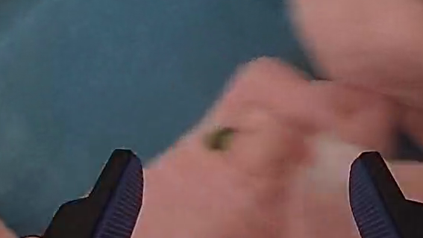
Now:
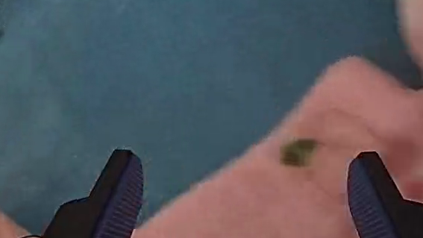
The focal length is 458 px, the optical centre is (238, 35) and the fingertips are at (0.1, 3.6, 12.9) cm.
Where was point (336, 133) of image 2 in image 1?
[252, 121]
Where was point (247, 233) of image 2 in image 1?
[179, 210]
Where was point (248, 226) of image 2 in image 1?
[179, 204]
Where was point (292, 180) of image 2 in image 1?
[216, 162]
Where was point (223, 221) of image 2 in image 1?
[158, 201]
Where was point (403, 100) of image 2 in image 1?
[309, 90]
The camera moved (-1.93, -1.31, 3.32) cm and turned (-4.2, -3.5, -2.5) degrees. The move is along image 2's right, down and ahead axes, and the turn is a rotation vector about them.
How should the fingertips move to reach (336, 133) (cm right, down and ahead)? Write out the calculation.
Match in image 1: (252, 121)
Lens distortion: small
Corrected for the turn = (252, 121) rotated by (4.2, 3.5, 2.5) degrees = (277, 88)
Disparity in x = 277 - 336 = -59 px
Pixels from centre = 277 - 238 = 39 px
Depth = (focal length * move right - pixels from centre * move ahead) / disparity = (458 * (-1.93) - 39 * 3.32) / (-59) = (-883.94 - 129.48) / (-59) = -1013.42 / (-59) = 17.2 cm
Right of the camera = (x - centre x) * depth / focal length = (336 - 238) * 17.2 / 458 = 3.7 cm
Down from the camera = (y - centre y) * depth / focal length = (133 - 35) * 17.2 / 458 = 3.7 cm
From the fingertips = (right, down, depth) - fingertips = (3.7, 3.7, 17.2) - (0.1, 3.6, 12.9) = (3.6, 0.1, 4.3) cm
Between the fingers? no
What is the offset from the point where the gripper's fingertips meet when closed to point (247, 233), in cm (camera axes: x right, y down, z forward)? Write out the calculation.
Match in image 1: (179, 210)
Lens distortion: significant, but it mostly cancels in the depth
Corrected for the turn = (179, 210) rotated by (4.2, 3.5, 2.5) degrees = (202, 170)
Disparity in y = 170 - 233 = -63 px
Pixels from centre = 170 - 35 = 135 px
Depth = (focal length * move down - pixels from centre * move ahead) / disparity = (458 * (-1.31) - 135 * 3.32) / (-63) = (-599.98 - 448.2) / (-63) = -1048.18 / (-63) = 16.6 cm
Right of the camera ~ 0.3 cm
Down from the camera ~ 7.7 cm
From the fingertips = (right, down, depth) - fingertips = (0.3, 7.7, 16.6) - (0.1, 3.6, 12.9) = (0.2, 4.1, 3.7) cm
Between the fingers? no
